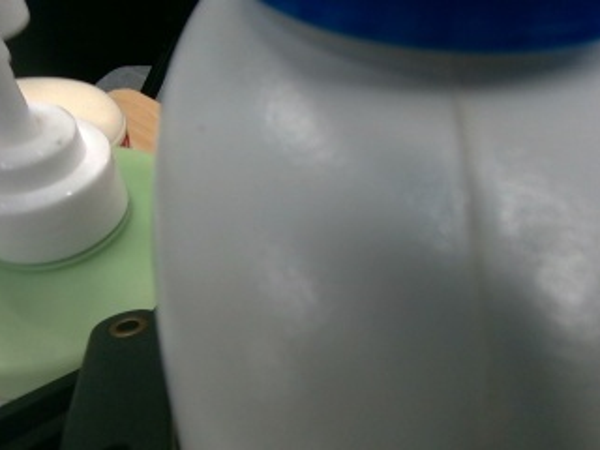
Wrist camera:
Input: what is distance of the surface at (107, 195) to the camera
No need to be exact.
Output: 100 mm
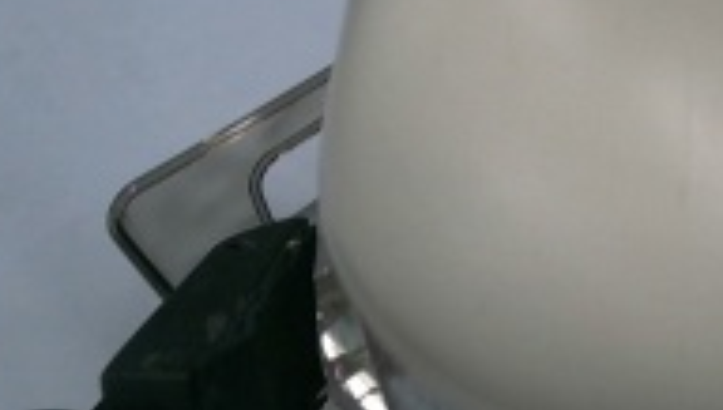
Input: what is distance of the surface at (54, 54) to the camera
No need to be exact.
Output: 354 mm
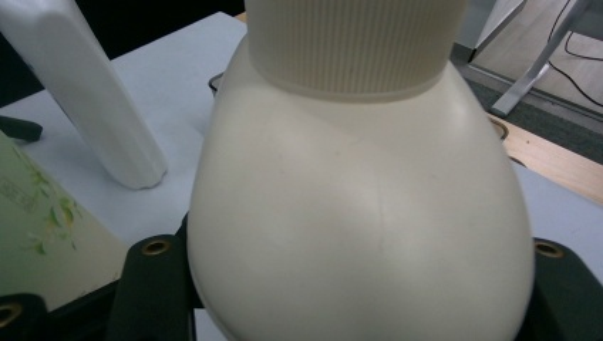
Input: what is distance of the surface at (185, 152) to the camera
No need to be exact.
Output: 369 mm
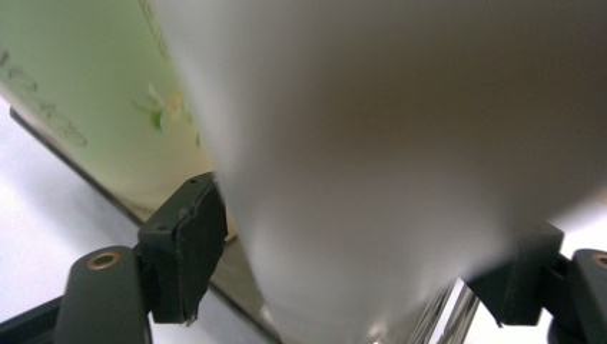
Input: what is distance of the surface at (80, 155) to the camera
No need to be exact.
Output: 122 mm
